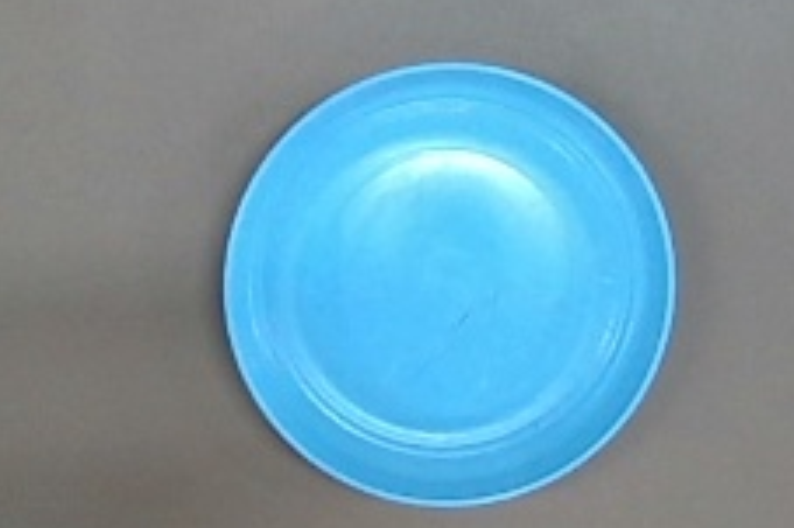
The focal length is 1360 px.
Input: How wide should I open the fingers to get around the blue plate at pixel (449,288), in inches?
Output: The real-world width of the blue plate at pixel (449,288) is close to 7.9 in.
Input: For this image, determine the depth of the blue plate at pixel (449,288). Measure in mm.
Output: In camera coordinates, the blue plate at pixel (449,288) has a depth of 615 mm.
